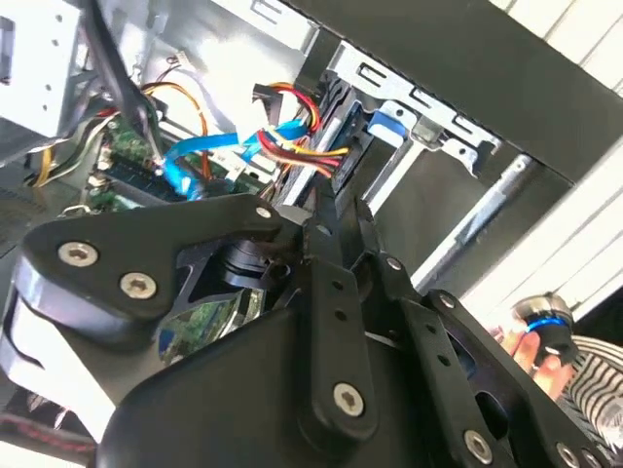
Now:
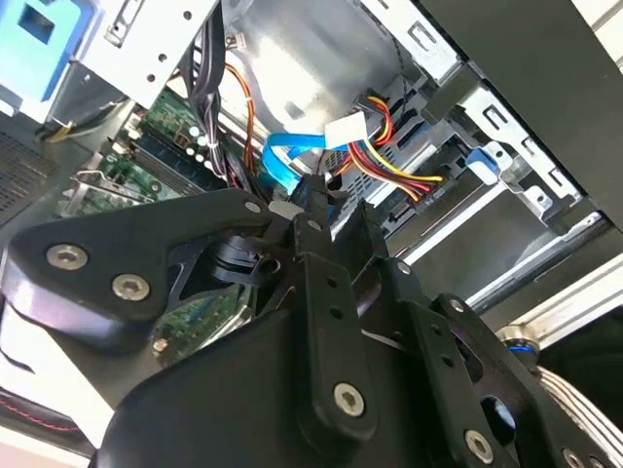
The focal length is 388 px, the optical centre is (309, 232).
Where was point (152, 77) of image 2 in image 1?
[45, 107]
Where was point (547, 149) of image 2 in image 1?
[437, 97]
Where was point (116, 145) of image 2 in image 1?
[92, 179]
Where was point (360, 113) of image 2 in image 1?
[258, 101]
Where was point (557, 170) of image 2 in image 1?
[460, 117]
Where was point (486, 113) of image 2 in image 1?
[360, 72]
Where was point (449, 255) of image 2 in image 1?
[418, 231]
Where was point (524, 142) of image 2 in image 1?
[412, 94]
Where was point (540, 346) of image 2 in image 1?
[574, 316]
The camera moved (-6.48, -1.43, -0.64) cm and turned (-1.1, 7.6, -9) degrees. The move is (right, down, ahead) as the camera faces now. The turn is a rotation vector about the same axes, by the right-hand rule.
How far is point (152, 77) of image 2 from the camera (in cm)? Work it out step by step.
Same point in image 1: (45, 107)
Lens distortion: small
With the camera's turn undone = (45, 107) rotated by (1.1, -7.6, 9) degrees = (-13, 36)
Shift in x = -13 - 152 = -165 px
Pixels from centre = -13 - 309 = -322 px
Depth = (focal length · move right - pixels from centre · move ahead) / shift = (388 · (-6.48) - (-322) · (-0.64)) / (-165) = (-2514.24 - 206.08) / (-165) = -2720.32 / (-165) = 16.5 cm
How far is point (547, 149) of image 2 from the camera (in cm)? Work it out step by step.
Same point in image 1: (437, 97)
Lens distortion: small
With the camera's turn undone = (437, 97) rotated by (1.1, -7.6, 9) degrees = (402, 111)
Shift in x = 402 - 547 = -145 px
Pixels from centre = 402 - 309 = 93 px
Depth = (focal length · move right - pixels from centre · move ahead) / shift = (388 · (-6.48) - 93 · (-0.64)) / (-145) = (-2514.24 - (-59.52)) / (-145) = -2454.72 / (-145) = 16.9 cm
